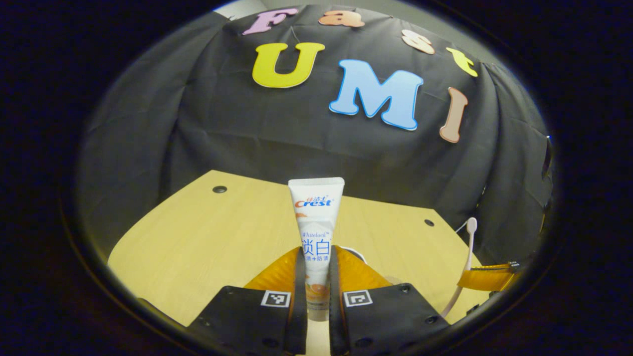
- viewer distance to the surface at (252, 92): 0.532 m.
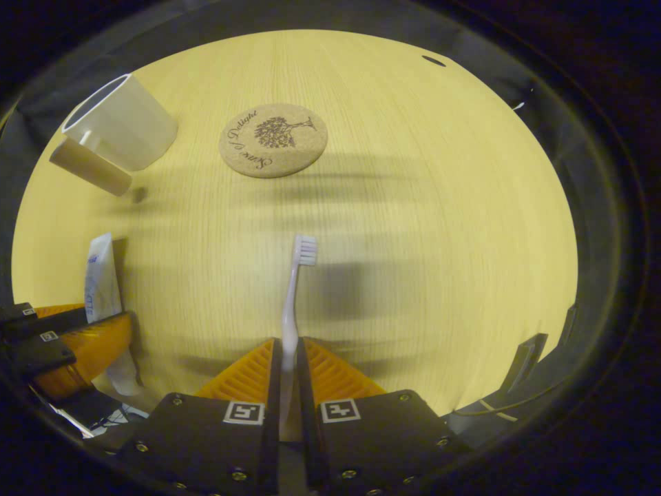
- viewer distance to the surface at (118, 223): 0.117 m.
